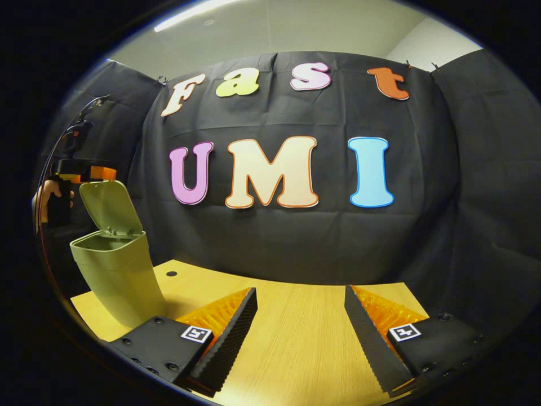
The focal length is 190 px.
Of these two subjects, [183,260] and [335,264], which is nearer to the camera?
[335,264]

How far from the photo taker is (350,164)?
0.57 m

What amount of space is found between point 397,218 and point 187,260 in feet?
3.03

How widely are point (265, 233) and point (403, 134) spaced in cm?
67.2

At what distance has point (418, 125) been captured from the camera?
0.49 metres

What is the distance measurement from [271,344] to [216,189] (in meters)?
0.64

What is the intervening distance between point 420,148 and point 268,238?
693 millimetres

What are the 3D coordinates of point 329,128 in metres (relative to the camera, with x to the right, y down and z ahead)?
(0.202, -0.308, 0.597)

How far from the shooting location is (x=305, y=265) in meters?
0.64

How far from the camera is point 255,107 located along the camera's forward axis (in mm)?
703

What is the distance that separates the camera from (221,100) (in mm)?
746

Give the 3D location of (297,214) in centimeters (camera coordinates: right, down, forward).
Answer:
(9.4, 4.3, 63.0)

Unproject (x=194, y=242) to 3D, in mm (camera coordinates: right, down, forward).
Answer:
(-353, 191, 785)

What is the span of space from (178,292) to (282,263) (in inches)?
16.57

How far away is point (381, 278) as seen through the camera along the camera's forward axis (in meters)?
0.55

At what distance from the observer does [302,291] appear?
57.8 centimetres

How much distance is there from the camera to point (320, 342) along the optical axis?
0.30 metres

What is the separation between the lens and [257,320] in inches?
16.14

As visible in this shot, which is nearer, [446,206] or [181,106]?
[446,206]

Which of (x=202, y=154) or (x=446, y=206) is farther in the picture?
(x=202, y=154)

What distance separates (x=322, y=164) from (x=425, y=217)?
1.436ft
